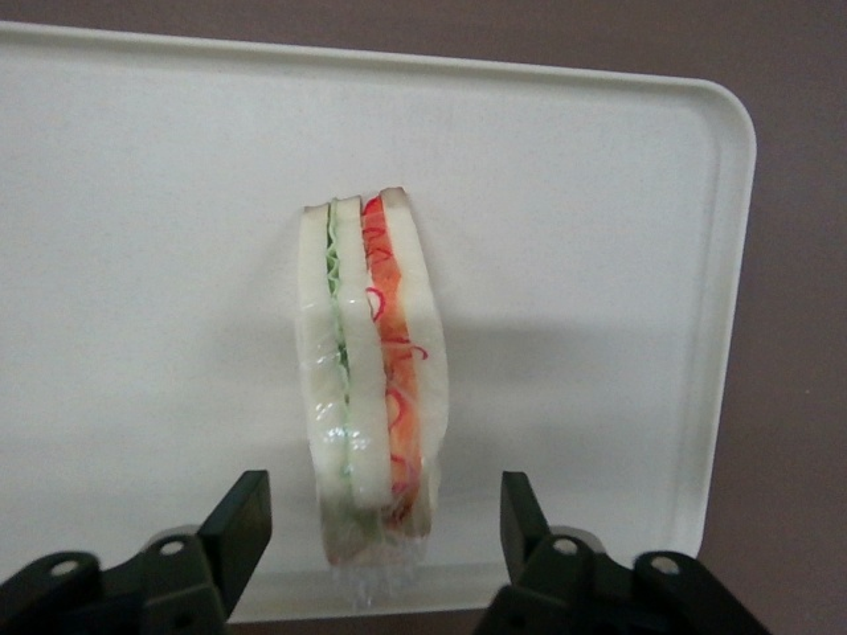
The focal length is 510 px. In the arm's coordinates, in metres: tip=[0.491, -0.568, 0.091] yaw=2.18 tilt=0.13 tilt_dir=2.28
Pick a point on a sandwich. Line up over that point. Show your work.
Sandwich: at (368, 377)
Going straight down, the gripper lands at: (389, 488)
Gap right in the picture ~ -0.005 m
Gap up in the picture ~ 0.034 m
Picture right, in the arm's axes = (cos(yaw), sin(yaw)) = (cos(2.18), sin(2.18)) = (-0.572, 0.820)
Picture up, in the arm's axes = (-sin(yaw), cos(yaw)) = (-0.820, -0.572)
Move = gap right * picture right + gap up * picture up = -0.005 * (-0.572, 0.820) + 0.034 * (-0.820, -0.572) = (-0.025, -0.024) m
Goal = tip + move = (0.491, -0.568) + (-0.025, -0.024) = (0.466, -0.592) m
Distance to move = sqrt((-0.025)**2 + (-0.024)**2) = 0.035 m
Already lined up (within 0.02 m)? 0.035 >= 0.02, so no
